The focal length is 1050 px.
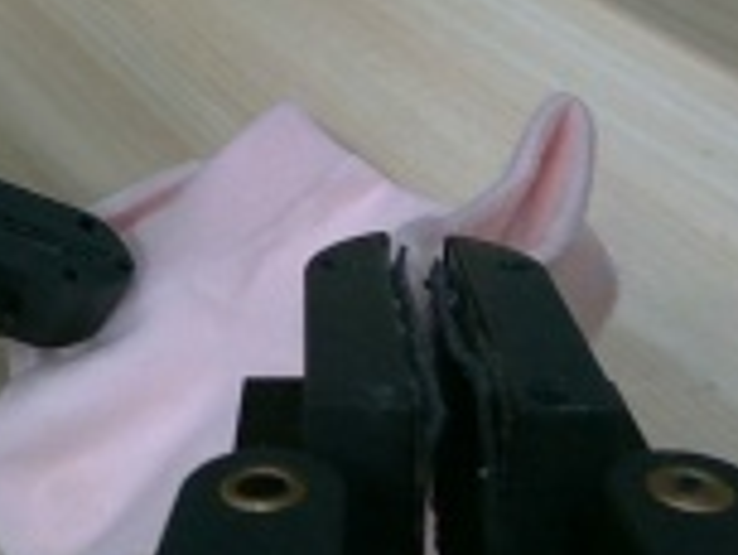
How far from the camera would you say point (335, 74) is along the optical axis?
0.765ft

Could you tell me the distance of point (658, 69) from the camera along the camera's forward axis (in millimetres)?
215

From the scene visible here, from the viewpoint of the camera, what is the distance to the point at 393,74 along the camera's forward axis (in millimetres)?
230

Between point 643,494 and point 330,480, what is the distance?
22mm

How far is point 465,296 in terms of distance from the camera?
98 millimetres

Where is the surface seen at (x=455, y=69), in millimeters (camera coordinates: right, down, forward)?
(19, -45, 227)

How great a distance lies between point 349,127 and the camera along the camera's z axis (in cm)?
22.5

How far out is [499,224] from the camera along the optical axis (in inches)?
5.88

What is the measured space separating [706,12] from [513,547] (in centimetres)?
16.8

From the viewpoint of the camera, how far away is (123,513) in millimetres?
177

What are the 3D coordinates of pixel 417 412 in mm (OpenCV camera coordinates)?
(4, 10, 82)

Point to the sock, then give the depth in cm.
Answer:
[200, 316], 18.9 cm

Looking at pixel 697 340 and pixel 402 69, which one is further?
pixel 402 69

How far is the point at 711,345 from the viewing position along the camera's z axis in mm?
188

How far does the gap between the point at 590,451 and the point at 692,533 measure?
0.45 inches

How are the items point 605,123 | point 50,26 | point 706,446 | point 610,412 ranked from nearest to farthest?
point 610,412
point 706,446
point 605,123
point 50,26

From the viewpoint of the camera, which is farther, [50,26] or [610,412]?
[50,26]
